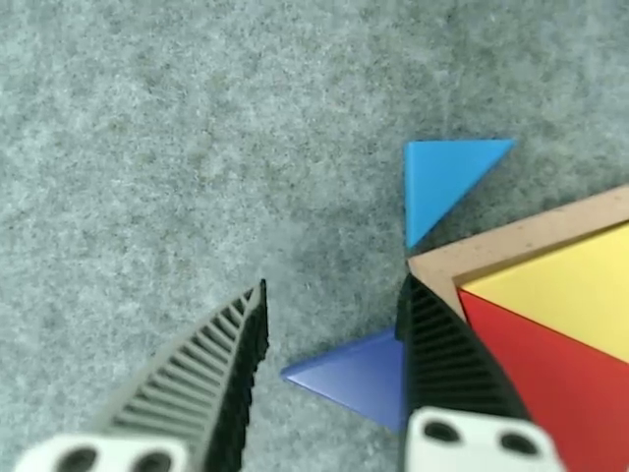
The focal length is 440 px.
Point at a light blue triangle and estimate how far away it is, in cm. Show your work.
Location: (442, 177)
Opposite edges: (407, 143), (462, 197)
Size in pixels = √((462 - 407)² + (197 - 143)²) = 77 px
Actual size ≈ 2.5 cm
Depth = focal length × actual size / size in pixels = 440 × 2.5 / 77 = 14.3 cm
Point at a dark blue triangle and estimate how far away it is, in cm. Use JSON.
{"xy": [359, 374], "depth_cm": 14.5}
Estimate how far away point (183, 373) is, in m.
0.093
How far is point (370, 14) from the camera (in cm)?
16.0
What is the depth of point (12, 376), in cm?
16.5
